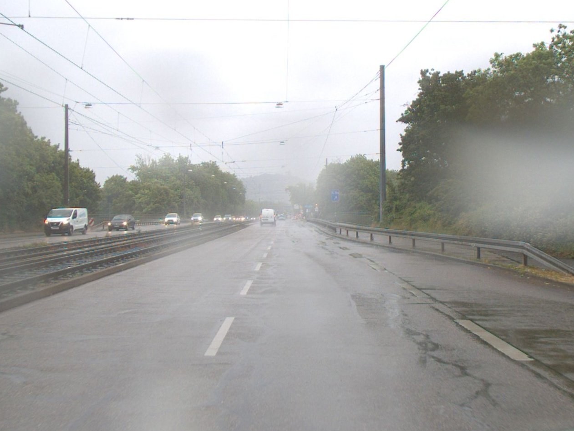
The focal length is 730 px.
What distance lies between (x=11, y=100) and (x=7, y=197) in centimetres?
1254

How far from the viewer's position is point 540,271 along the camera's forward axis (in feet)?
62.0

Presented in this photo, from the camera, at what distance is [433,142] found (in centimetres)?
4725

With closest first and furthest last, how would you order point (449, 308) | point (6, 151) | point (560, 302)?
point (449, 308) → point (560, 302) → point (6, 151)

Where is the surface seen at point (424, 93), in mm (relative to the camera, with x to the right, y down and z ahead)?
(8992, -7582, 47710)

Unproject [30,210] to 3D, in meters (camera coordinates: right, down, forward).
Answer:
(-21.93, -0.42, 63.55)

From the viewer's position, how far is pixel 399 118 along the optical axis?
4940 cm

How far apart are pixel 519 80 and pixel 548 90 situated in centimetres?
434

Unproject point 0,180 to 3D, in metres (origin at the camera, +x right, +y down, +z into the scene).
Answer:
(-21.94, -2.57, 57.03)

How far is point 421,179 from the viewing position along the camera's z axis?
4791cm

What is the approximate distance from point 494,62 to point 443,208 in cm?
842

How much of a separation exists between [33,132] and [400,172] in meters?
42.7

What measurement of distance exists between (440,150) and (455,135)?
9.86 feet

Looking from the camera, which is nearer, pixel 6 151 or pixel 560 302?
pixel 560 302

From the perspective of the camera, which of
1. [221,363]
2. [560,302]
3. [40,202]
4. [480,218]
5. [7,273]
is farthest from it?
[40,202]

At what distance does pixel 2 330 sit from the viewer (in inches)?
384

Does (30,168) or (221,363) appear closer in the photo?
(221,363)

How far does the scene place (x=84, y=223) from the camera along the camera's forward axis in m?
57.3

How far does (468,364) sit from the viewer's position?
25.6 ft

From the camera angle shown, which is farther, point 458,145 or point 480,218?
point 458,145

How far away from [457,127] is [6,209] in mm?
36366

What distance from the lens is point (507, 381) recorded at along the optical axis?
22.8 ft

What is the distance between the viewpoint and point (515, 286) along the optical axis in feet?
52.2
